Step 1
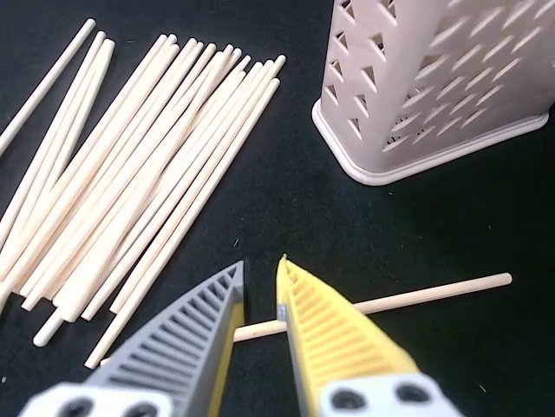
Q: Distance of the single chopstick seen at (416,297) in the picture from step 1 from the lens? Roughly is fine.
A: About 185 millimetres.
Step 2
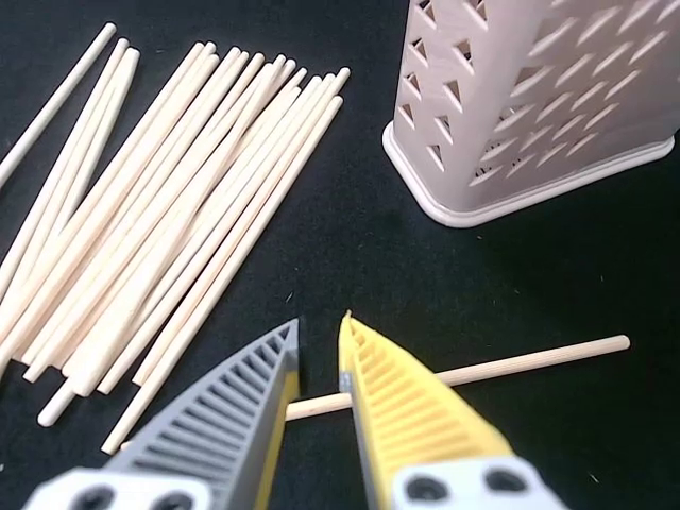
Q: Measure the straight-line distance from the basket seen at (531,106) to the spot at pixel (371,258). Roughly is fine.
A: About 86 millimetres.
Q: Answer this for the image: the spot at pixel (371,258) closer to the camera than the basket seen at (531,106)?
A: No.
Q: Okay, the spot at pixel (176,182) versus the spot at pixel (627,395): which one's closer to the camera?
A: The spot at pixel (627,395).
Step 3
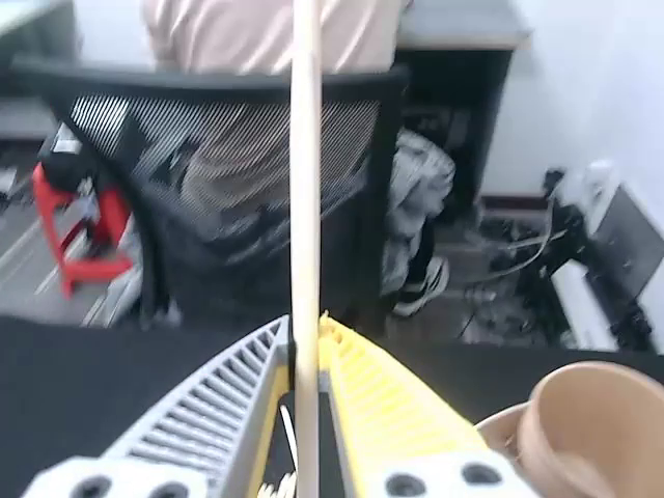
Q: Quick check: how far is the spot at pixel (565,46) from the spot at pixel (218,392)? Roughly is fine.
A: About 1553 millimetres.
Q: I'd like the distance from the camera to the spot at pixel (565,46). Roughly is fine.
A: About 1343 millimetres.
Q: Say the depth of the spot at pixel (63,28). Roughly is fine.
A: About 1707 millimetres.
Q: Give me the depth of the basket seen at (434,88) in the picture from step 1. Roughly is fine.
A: About 168 millimetres.
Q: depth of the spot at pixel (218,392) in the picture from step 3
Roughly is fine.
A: About 97 millimetres.
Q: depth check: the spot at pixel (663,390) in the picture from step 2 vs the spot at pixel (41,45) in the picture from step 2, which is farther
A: The spot at pixel (41,45) in the picture from step 2.
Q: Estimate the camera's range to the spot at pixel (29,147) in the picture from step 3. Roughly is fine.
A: About 2224 millimetres.
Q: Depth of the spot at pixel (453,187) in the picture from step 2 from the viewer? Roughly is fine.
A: About 203 millimetres.
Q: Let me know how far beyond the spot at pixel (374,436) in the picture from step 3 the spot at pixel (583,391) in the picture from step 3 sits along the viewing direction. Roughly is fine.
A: About 177 millimetres.
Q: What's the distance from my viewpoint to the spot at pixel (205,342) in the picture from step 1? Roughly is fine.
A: About 92 millimetres.
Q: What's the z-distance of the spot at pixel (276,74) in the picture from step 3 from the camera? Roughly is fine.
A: About 502 millimetres.
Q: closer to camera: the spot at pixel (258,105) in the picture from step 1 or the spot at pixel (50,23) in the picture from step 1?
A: The spot at pixel (258,105) in the picture from step 1.
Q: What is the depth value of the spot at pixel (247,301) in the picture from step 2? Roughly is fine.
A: About 200 millimetres.
